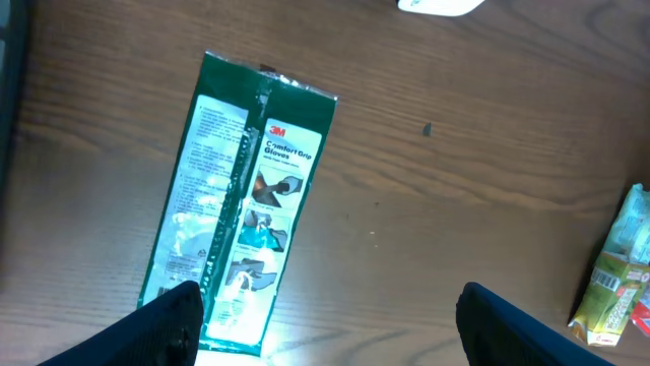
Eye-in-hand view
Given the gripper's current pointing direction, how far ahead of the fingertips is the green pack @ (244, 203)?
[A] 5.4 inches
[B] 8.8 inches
B
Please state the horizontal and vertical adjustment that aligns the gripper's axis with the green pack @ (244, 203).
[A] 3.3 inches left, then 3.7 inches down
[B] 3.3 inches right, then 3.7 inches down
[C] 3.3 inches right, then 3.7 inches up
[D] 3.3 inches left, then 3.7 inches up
A
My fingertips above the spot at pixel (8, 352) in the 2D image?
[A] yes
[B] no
A
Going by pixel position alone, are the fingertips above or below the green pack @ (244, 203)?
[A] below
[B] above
A
